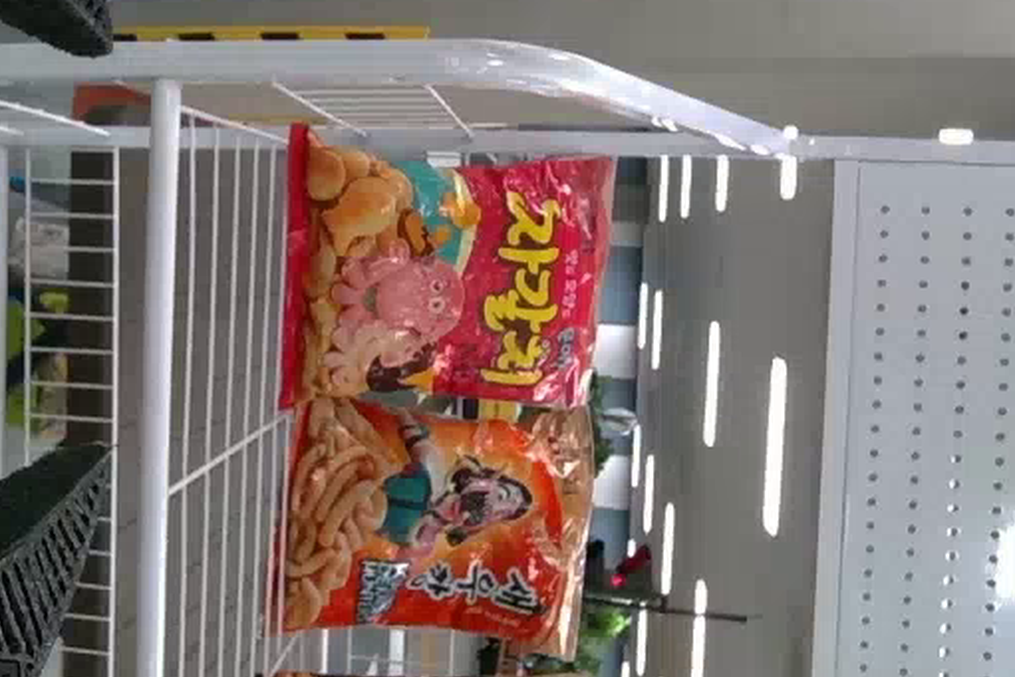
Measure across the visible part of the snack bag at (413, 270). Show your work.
Actual size: about 20.3 cm
Edges: (289, 266), (601, 278)
Size in the image = sqrt((601 - 289)^2 + (278 - 266)^2) = 312 px
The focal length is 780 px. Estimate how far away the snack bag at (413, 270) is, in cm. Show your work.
Distance = focal length * actual size / size in the image = 780 * 20.3 / 312 = 50.8 cm
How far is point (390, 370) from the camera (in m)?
0.472
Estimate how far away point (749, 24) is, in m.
1.474
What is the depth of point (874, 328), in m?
0.503
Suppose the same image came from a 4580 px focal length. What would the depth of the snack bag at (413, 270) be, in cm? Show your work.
Distance = focal length * actual size / size in the image = 4580 * 20.3 / 312 = 298.0 cm
